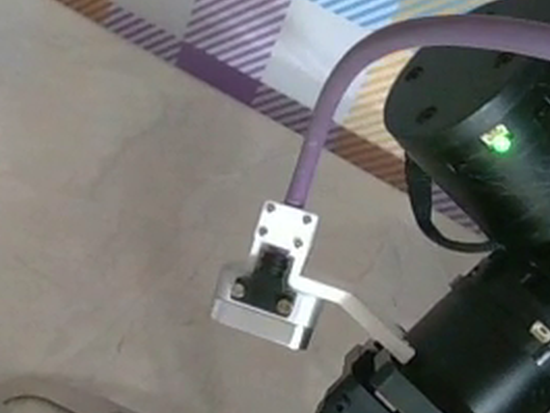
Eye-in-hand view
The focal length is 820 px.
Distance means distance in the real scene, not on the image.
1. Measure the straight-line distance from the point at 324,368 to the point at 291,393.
3.5 centimeters
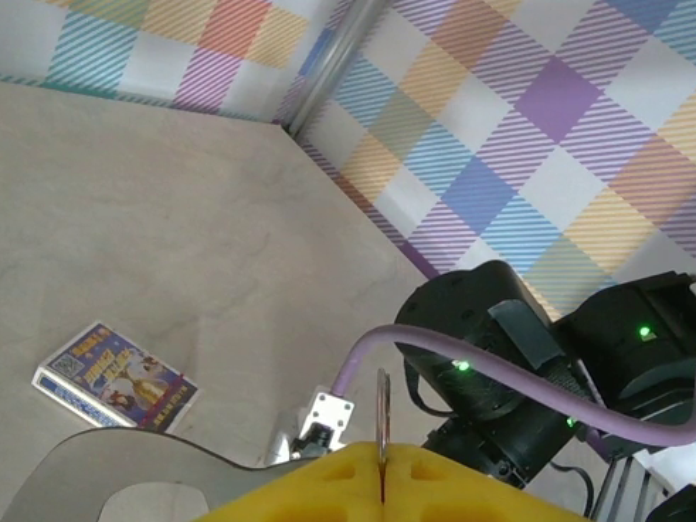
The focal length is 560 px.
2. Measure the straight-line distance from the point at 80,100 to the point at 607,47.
66.1 centimeters
